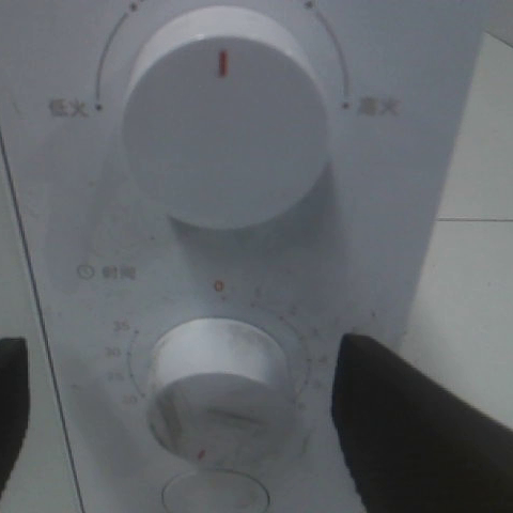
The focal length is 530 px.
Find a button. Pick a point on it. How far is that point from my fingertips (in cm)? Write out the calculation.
Where the fingertips would meet: pixel (182, 374), depth ≈ 12.0 cm
Button: pixel (216, 497), depth ≈ 18.0 cm
Forward = object depth - fingertip depth = 18.0 - 12.0 = 6.0 cm
Right of the fingertips ≈ 1.2 cm
Down from the fingertips ≈ 5.6 cm
Total distance = √(forward² + right² + down²) = √(6.0² + 1.2² + 5.6²) = 8.3 cm
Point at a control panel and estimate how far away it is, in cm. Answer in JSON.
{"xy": [55, 214], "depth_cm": 12.3}
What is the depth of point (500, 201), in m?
0.44
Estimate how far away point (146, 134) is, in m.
0.09
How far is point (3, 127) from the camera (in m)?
0.11
